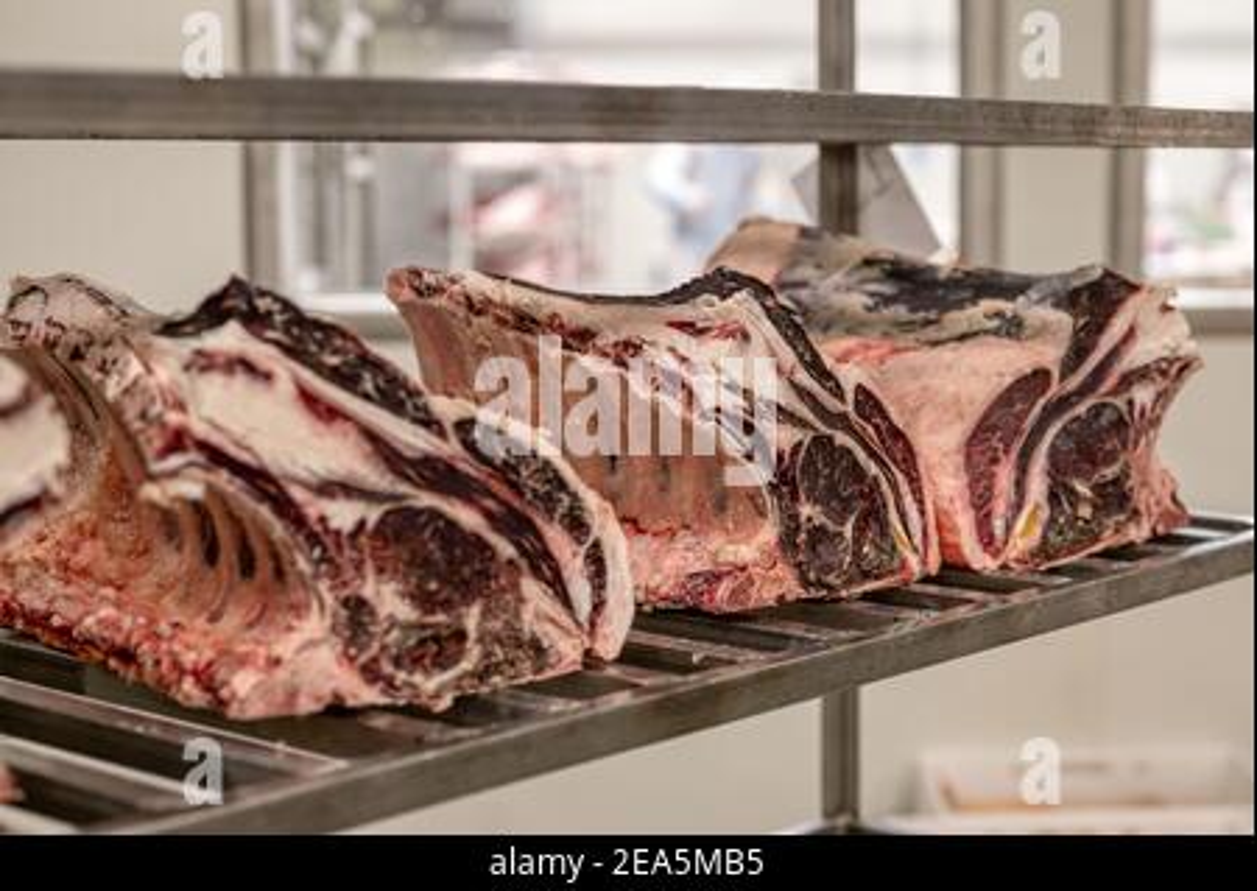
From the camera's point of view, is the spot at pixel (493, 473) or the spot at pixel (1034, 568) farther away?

The spot at pixel (1034, 568)

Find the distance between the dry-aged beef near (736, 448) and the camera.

5.9 feet

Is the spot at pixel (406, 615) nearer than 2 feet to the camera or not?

No

